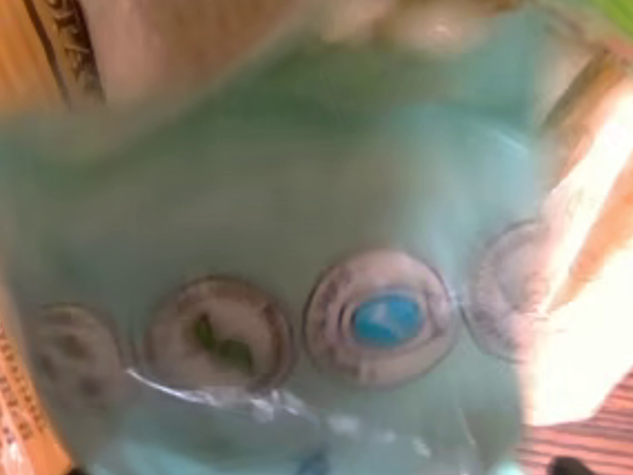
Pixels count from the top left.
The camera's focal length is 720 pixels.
Find the distance between the spot at pixel (591,240) and the camera. I need it in m.
Answer: 0.110 m, roughly.
Find the distance between the spot at pixel (125,38) and the camera. I need it in m.
Answer: 0.113 m, roughly.
Find the distance between the spot at pixel (565,209) and the camera. I need it in m.
Answer: 0.108 m, roughly.
Find the distance between the spot at pixel (1,116) and the camera. I need it in m.
Answer: 0.120 m, roughly.
Find the distance between the spot at pixel (616,269) and the camera. I need it in m.
Answer: 0.112 m, roughly.
Find the distance between the spot at pixel (565,236) and the camera. I need it in m.
Answer: 0.110 m, roughly.
Can you tell how far the spot at pixel (69,107) is from the camera, in m?
Answer: Maybe 0.127 m.
